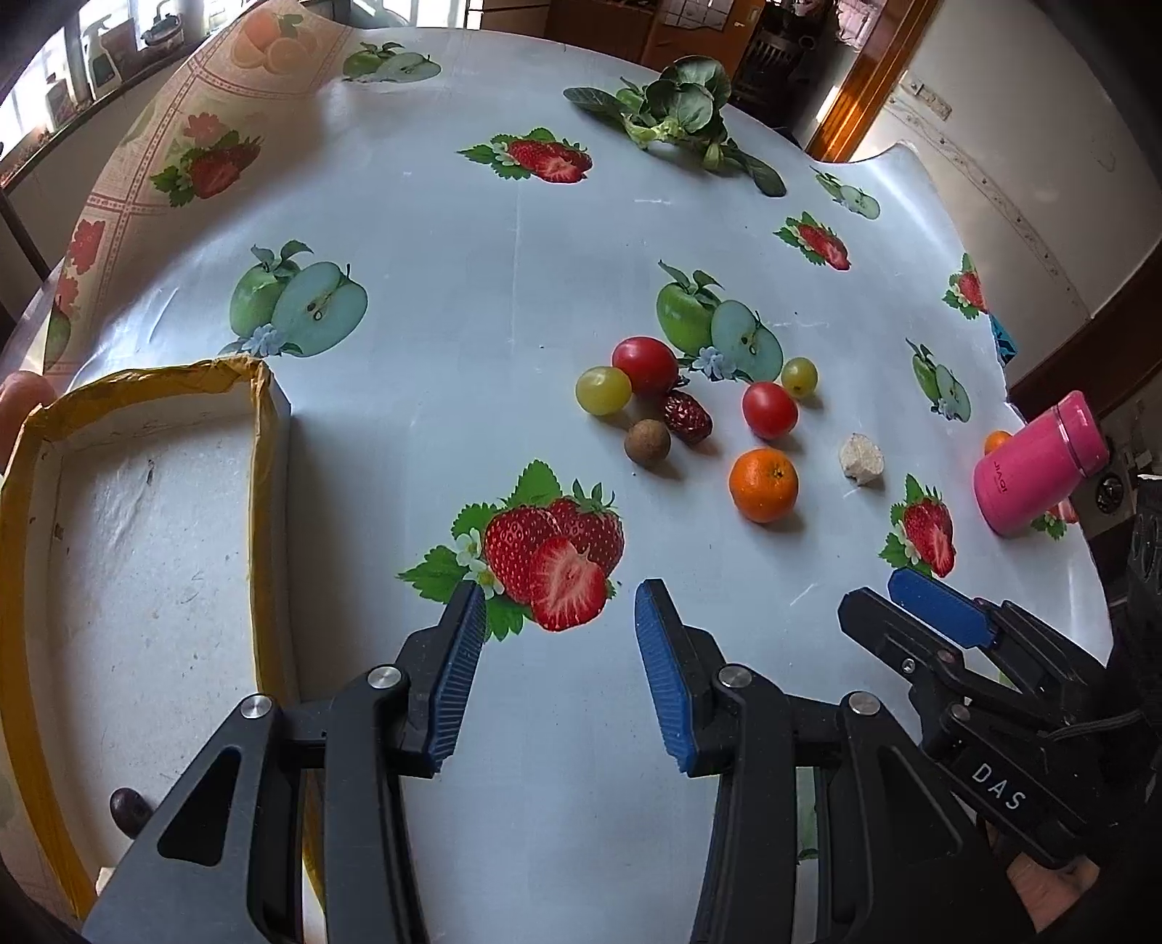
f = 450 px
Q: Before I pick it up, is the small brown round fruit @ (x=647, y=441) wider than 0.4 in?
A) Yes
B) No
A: A
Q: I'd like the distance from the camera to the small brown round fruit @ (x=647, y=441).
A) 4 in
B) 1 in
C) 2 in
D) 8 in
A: D
